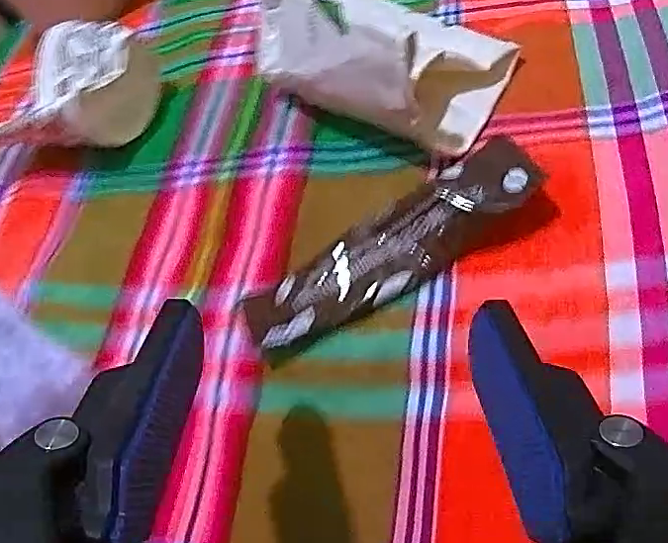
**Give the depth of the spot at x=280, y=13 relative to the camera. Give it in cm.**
19.7 cm

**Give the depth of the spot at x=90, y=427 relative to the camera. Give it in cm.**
8.5 cm

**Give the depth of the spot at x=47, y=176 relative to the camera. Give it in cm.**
26.2 cm

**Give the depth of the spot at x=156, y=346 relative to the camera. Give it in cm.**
10.5 cm

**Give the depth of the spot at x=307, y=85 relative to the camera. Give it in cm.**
19.7 cm

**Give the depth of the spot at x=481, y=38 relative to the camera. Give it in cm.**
19.3 cm

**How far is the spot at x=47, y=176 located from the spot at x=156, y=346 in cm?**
19.6 cm

